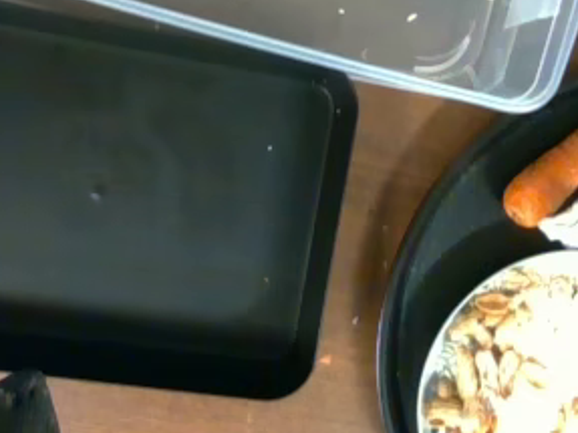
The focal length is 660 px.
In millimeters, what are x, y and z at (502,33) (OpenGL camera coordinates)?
(128, 110, -374)

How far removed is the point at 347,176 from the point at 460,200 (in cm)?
7.1

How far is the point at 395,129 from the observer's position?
1.275 ft

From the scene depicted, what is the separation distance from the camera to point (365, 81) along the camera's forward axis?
38.4 centimetres

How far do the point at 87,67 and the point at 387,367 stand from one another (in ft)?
0.797

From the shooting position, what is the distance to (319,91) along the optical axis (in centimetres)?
38.3

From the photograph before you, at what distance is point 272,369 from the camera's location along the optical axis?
0.402m

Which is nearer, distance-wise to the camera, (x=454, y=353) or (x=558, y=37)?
(x=558, y=37)

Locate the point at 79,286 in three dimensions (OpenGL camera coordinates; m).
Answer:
(-0.117, -0.039, -0.396)

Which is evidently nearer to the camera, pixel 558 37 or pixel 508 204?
pixel 558 37

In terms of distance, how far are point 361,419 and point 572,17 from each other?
268mm

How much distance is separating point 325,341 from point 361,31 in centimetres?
18.8

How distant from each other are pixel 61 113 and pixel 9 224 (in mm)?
69

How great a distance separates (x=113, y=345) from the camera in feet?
1.311

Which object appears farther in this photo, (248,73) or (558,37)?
(248,73)

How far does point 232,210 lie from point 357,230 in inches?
2.95

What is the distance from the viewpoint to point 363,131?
388mm

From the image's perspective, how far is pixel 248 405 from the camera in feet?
1.341

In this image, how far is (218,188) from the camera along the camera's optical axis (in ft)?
1.280

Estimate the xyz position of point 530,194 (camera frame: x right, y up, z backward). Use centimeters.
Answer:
(14.1, 1.3, -36.7)

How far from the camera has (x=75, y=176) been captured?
1.272 ft
